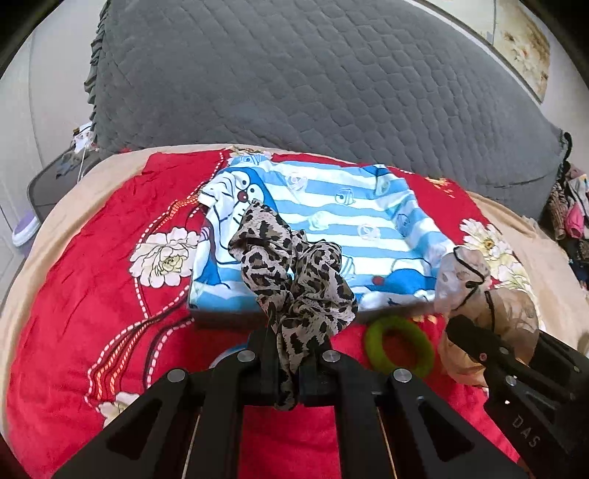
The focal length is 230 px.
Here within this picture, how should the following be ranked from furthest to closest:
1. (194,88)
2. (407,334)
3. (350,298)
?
(194,88), (407,334), (350,298)

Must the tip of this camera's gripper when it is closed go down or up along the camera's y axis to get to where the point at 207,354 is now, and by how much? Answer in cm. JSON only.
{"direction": "down", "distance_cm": 5.9}

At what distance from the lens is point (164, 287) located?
0.220 metres

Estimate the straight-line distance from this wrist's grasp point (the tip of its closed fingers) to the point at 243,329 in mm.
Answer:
100

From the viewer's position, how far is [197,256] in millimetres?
218

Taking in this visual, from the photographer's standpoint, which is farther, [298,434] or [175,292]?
[175,292]

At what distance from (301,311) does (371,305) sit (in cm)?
14.1

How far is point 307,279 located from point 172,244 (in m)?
0.222

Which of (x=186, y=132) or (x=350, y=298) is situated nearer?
(x=350, y=298)

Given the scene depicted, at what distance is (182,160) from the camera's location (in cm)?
40.7

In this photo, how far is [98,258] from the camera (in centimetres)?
21.7

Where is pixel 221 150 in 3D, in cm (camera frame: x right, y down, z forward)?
(-14.8, -21.5, 43.1)

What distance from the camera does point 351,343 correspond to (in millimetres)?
208

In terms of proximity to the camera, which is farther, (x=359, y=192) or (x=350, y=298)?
(x=359, y=192)

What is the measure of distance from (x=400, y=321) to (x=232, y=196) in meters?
0.272

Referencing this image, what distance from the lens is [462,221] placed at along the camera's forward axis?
1.218 ft

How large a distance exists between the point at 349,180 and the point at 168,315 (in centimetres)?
32.7

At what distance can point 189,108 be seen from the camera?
0.450 m

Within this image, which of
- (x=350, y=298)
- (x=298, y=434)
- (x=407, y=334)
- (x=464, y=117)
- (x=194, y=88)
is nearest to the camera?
(x=350, y=298)

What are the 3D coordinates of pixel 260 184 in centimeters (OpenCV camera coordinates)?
(-4.7, -10.4, 33.6)

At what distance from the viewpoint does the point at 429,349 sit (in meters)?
0.191

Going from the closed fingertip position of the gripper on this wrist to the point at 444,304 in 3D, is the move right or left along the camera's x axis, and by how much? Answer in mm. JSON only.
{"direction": "right", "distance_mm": 107}

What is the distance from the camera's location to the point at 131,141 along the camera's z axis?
470 millimetres

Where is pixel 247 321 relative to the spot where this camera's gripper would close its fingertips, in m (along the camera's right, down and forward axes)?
(-0.040, 0.029, 0.068)

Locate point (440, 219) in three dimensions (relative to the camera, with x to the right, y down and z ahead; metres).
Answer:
(0.290, -0.064, 0.373)

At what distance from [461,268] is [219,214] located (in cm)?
24.4

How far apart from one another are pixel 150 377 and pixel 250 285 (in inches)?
6.08
